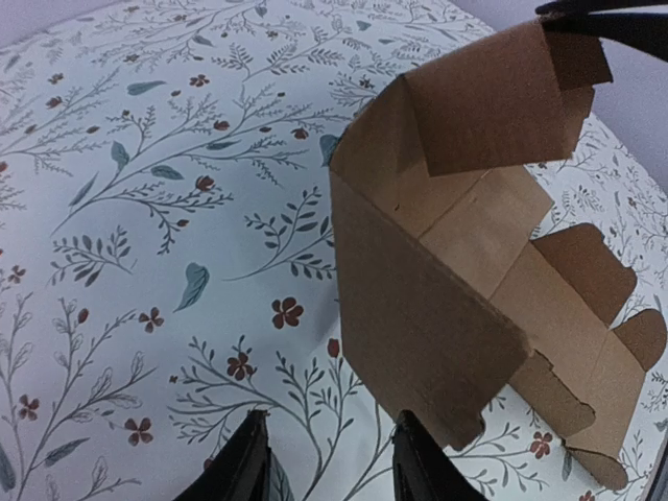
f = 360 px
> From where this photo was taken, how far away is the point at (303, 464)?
13.9 cm.
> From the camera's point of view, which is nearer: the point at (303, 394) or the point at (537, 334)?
The point at (303, 394).
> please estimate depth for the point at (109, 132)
20.9 cm.
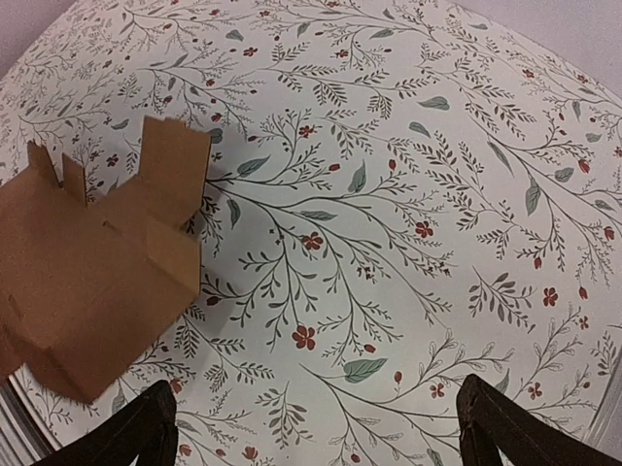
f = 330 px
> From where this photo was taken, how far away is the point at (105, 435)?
5.8 cm.
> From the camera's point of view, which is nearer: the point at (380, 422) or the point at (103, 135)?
The point at (380, 422).
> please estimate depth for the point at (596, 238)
23.4 cm.
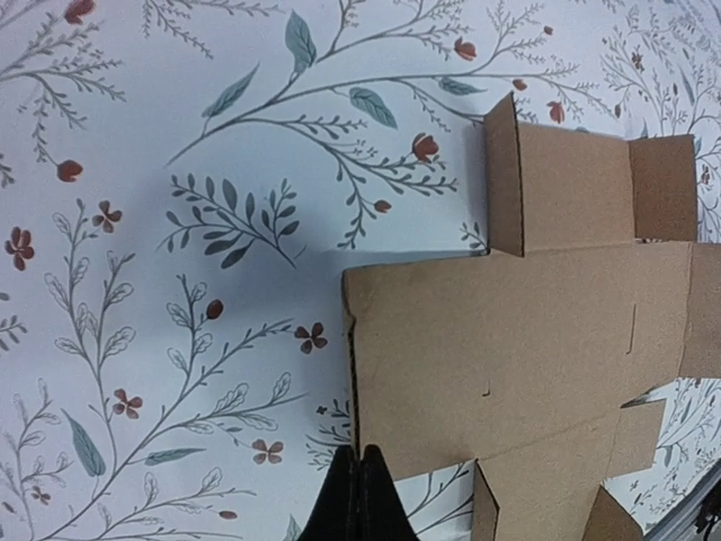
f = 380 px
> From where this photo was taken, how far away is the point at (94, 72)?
11.7 cm.
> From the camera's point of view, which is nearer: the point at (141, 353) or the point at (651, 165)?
The point at (141, 353).
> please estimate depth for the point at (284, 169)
13.8 cm.
